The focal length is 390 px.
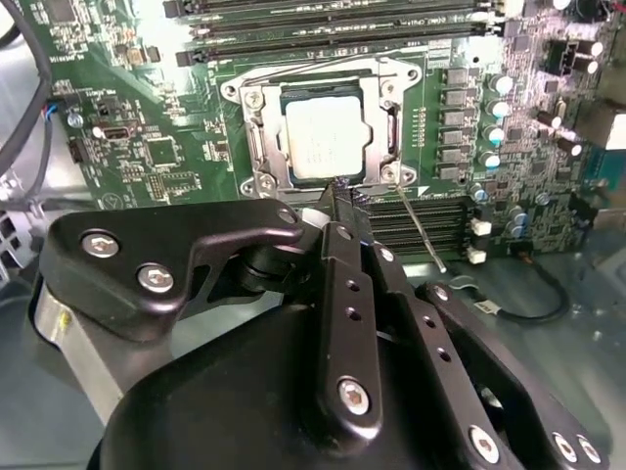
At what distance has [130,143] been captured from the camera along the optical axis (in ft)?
0.711

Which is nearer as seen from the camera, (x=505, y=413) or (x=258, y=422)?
(x=258, y=422)

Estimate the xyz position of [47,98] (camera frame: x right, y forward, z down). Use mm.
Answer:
(-127, 185, -65)

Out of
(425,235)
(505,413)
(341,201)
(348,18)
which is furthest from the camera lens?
(425,235)

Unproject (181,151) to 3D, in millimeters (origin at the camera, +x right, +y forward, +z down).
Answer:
(-73, 219, -46)

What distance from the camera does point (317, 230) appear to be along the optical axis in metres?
0.124

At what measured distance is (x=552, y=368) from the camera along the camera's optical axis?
0.598ft

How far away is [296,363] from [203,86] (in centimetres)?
17.1

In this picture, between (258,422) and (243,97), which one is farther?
(243,97)

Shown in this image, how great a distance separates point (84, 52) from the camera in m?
0.193

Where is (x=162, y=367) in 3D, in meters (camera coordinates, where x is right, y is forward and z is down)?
(-0.024, 0.062, 0.022)

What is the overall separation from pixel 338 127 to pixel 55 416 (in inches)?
7.78

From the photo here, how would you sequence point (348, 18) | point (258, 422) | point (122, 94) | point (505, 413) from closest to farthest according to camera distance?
point (258, 422) → point (505, 413) → point (348, 18) → point (122, 94)

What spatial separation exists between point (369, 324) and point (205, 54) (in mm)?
166

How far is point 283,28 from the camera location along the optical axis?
0.604 ft

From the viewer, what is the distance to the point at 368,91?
7.64 inches

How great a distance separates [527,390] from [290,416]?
59mm

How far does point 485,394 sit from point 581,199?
180 millimetres

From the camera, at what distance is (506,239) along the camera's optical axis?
24.7cm

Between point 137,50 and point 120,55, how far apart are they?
0.010 meters

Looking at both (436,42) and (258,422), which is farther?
(436,42)

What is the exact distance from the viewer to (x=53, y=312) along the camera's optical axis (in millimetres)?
72

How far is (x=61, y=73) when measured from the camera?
7.80 inches
